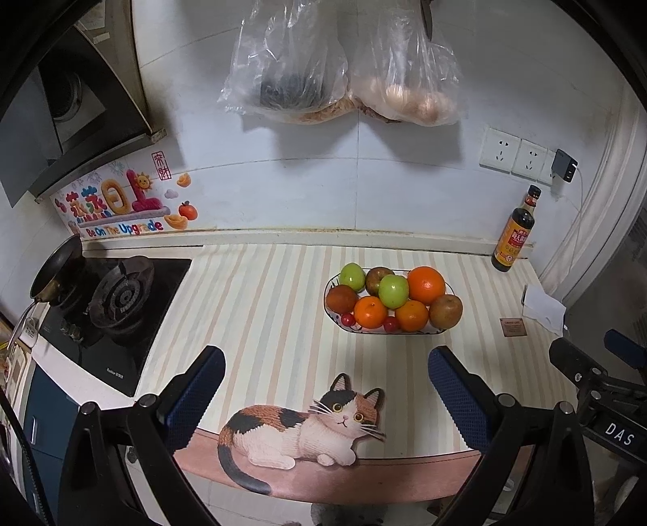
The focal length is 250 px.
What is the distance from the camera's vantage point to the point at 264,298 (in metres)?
0.52

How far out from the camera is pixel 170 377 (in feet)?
1.29

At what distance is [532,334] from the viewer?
41.3 centimetres

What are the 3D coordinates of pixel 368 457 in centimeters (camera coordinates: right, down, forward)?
(6.6, 28.4, 30.5)

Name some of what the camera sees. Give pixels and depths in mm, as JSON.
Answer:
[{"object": "shallow oval fruit bowl", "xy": [442, 330], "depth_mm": 417}, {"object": "largest orange", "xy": [426, 284], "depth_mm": 437}, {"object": "gas stove", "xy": [117, 300], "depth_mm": 494}, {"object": "striped counter", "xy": [263, 324], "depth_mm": 477}]

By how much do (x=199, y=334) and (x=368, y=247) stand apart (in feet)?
1.45

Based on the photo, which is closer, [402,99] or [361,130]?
[402,99]

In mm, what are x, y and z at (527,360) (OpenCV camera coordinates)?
(430, 182, 376)

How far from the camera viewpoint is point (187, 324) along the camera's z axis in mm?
476

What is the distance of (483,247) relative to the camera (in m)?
0.56

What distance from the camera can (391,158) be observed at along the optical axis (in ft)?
1.44

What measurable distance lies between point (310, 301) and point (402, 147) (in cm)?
36.1

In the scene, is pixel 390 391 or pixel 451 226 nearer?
pixel 390 391

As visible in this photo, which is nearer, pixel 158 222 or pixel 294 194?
pixel 294 194

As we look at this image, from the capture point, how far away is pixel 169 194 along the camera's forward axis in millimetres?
530

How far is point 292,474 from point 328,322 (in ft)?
0.95

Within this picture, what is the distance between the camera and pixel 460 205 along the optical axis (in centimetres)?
49.8

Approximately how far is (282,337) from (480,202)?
529mm
